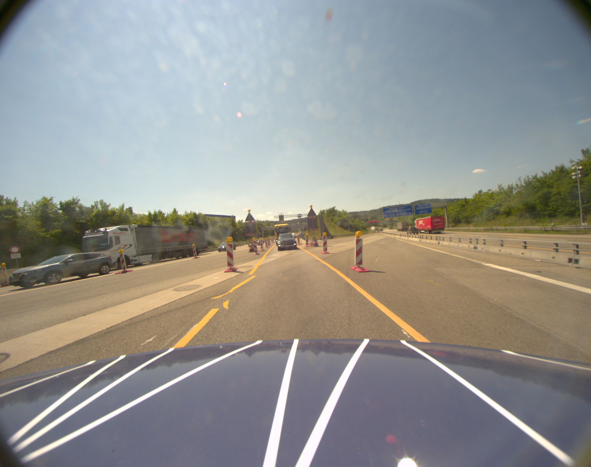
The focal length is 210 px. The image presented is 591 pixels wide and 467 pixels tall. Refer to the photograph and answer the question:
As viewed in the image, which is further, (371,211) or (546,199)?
(371,211)

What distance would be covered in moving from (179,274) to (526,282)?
45.9ft

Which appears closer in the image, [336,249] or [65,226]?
[336,249]

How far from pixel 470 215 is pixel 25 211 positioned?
10169 centimetres

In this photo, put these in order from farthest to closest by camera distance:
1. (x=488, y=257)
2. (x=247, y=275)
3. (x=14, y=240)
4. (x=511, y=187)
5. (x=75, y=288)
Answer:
(x=511, y=187) → (x=14, y=240) → (x=488, y=257) → (x=75, y=288) → (x=247, y=275)

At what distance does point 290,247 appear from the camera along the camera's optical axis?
65.7ft

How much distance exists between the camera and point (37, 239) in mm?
32658

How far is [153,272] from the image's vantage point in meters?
13.3

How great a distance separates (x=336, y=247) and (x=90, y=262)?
2022 centimetres

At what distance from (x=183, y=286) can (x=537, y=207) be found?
168 ft

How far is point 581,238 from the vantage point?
70.0ft

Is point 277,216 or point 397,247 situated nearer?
point 397,247

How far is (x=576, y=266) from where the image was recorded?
7.24 meters

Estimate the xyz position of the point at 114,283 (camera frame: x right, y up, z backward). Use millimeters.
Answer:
(-8895, -2308, -10125)

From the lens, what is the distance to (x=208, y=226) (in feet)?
230

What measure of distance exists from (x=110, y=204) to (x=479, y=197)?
9039 centimetres

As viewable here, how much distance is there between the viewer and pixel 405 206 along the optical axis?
70.3 metres

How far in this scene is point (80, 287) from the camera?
32.3 ft

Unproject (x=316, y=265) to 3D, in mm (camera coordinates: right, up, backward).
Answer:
(1075, -1582, -11056)

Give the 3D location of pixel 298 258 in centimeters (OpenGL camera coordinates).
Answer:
(12, -158, -1436)

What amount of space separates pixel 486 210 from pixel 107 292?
67542mm

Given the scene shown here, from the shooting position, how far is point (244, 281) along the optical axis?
305 inches

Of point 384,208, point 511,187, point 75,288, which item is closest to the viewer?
point 75,288
